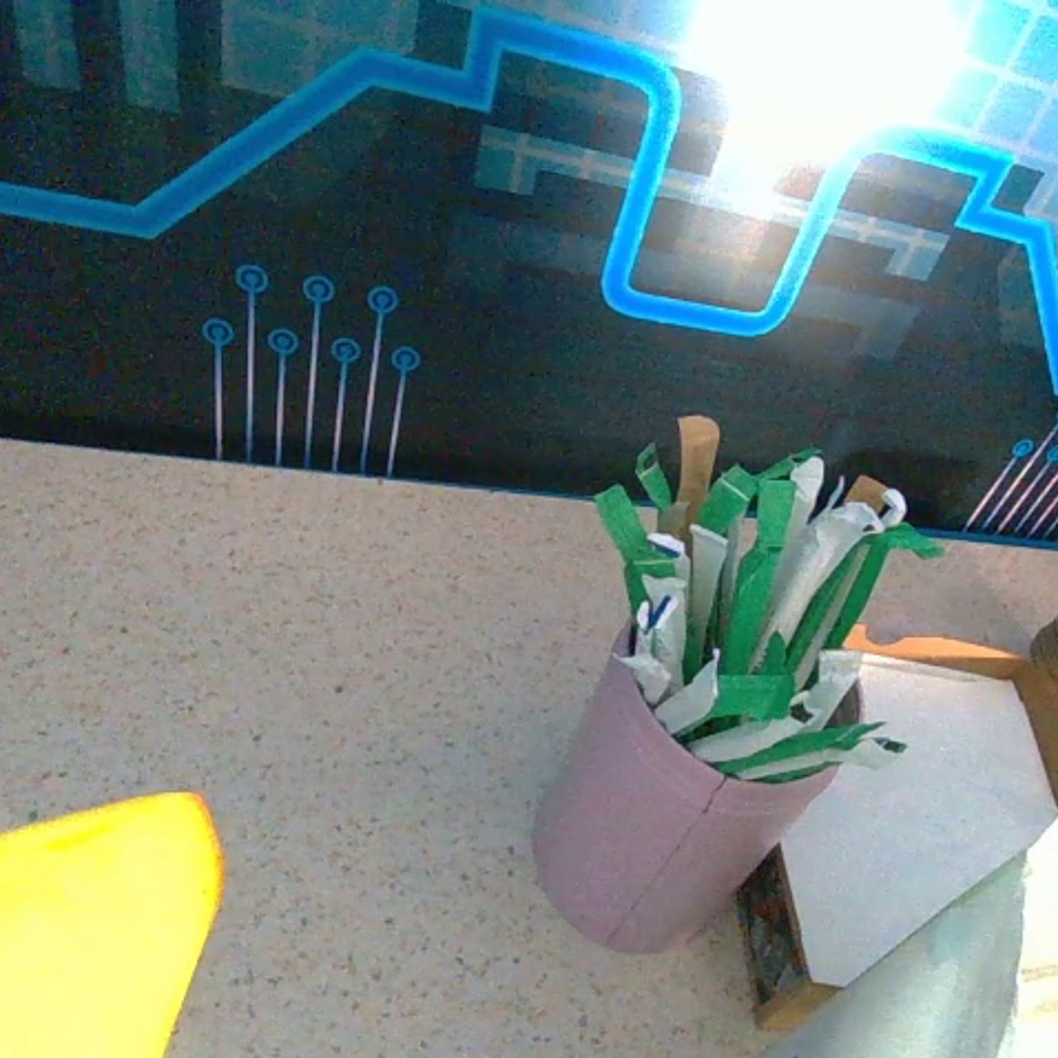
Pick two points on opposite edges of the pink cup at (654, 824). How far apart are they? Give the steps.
Real size: about 9.0 cm
Edges: (560, 777), (748, 871)
Apparent size = sqrt((748 - 560)^2 + (871 - 777)^2) = 210 px
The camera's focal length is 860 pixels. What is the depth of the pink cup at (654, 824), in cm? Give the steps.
Depth = focal length * real size / apparent size = 860 * 9.0 / 210 = 36.9 cm
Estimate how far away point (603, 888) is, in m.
0.38
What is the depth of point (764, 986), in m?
0.40
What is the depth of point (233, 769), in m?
0.41
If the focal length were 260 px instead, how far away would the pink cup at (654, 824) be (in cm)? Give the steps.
Depth = focal length * real size / apparent size = 260 * 9.0 / 210 = 11.1 cm
